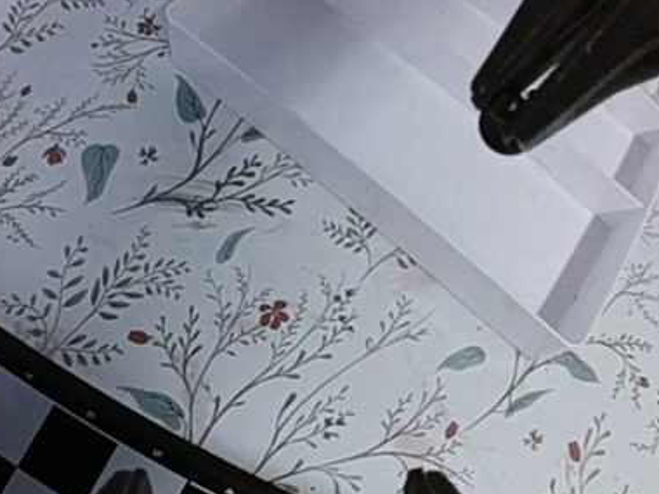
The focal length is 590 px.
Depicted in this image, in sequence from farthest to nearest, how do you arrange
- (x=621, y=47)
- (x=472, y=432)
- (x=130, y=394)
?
(x=472, y=432) → (x=130, y=394) → (x=621, y=47)

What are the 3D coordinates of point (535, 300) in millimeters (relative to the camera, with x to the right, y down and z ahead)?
(107, 29, 295)

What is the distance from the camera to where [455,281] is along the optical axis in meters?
0.278

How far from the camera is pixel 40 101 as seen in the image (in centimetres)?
28.4

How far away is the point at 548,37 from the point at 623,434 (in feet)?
0.816

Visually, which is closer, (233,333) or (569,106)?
(569,106)

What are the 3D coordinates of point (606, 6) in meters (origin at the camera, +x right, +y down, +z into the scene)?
(0.058, -0.048, 0.105)

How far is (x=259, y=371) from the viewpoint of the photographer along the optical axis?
0.259 meters

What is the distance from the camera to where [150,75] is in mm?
303

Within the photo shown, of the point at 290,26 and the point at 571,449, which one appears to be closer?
the point at 571,449

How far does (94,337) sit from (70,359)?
0.015m

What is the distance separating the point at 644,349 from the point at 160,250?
0.266 metres

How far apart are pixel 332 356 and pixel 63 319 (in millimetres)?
124

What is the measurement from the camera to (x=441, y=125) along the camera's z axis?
32.4 centimetres

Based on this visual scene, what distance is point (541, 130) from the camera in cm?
11.6

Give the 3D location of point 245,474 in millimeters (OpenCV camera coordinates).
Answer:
(-33, 93, 227)

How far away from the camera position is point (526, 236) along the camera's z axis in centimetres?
30.9

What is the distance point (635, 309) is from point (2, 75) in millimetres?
382

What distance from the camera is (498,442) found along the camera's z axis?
268 millimetres

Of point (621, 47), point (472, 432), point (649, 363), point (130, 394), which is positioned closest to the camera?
point (621, 47)

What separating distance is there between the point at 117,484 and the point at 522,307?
207 mm

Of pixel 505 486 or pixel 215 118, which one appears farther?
pixel 215 118

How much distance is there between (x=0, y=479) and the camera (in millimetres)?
203
